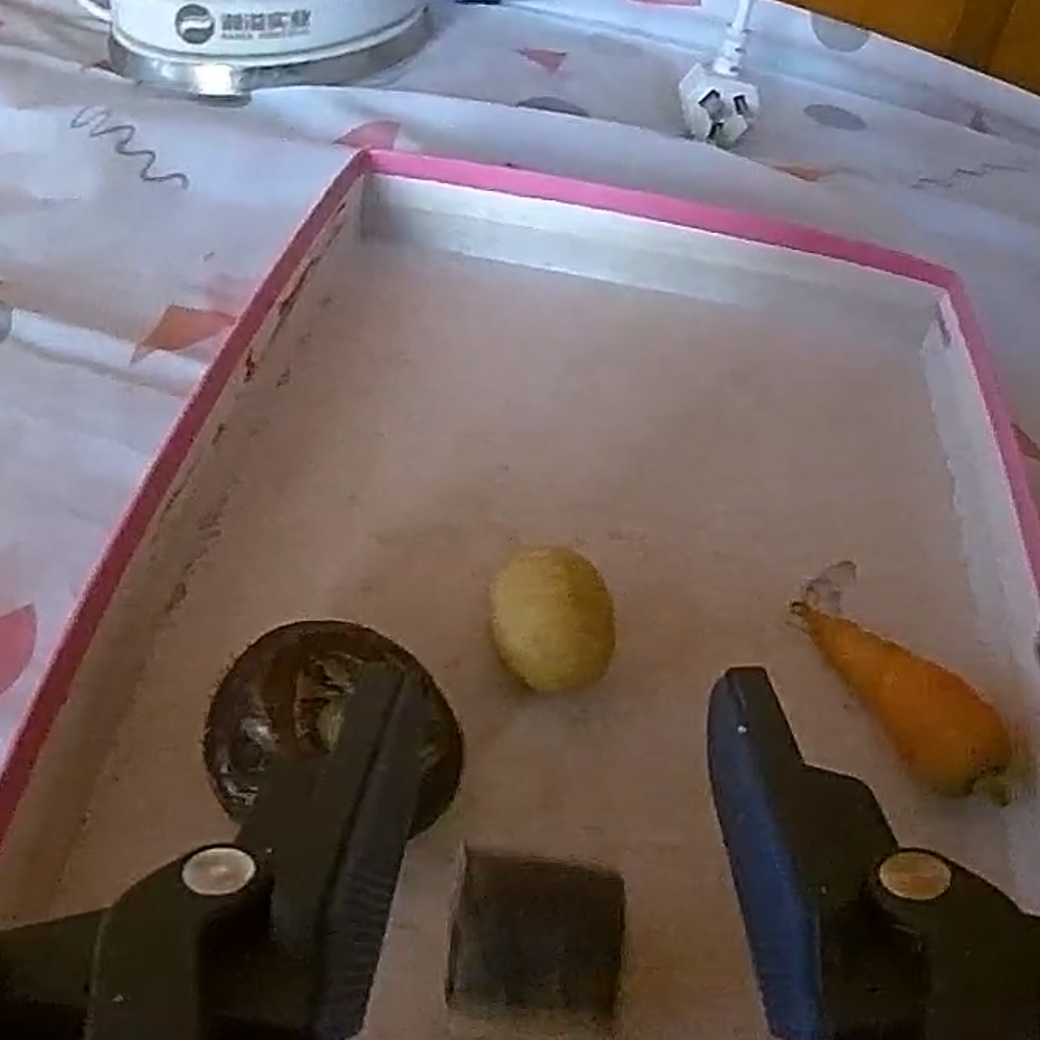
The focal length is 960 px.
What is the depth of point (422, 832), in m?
0.160
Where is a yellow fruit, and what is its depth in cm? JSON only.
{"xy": [554, 618], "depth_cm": 17.5}
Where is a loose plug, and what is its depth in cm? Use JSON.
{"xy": [717, 103], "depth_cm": 37.1}
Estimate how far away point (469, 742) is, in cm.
17.5
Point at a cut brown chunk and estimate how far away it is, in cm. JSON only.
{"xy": [539, 941], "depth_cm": 12.9}
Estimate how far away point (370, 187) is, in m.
0.278
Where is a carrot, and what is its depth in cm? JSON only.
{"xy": [911, 700], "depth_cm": 17.8}
